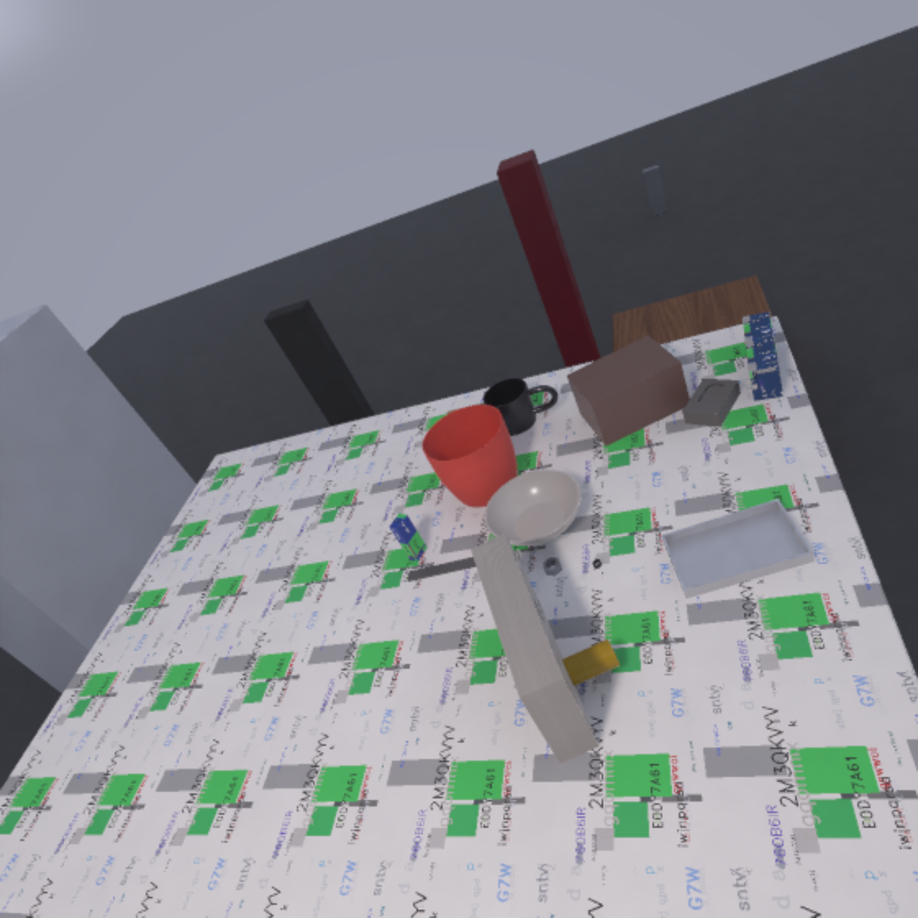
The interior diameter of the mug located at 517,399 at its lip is 2.6 in.
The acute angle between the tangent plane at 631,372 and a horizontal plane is 0 degrees.
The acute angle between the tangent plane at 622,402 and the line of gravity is 1 degree.
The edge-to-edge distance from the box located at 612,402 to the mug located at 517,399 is 1.2 in.
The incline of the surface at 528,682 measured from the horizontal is 1 degree.
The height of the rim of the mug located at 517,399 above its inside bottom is 2.2 in.
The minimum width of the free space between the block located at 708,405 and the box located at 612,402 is 0.3 in.
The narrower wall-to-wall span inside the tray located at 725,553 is 3.0 in.
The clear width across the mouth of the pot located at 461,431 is 4.5 in.
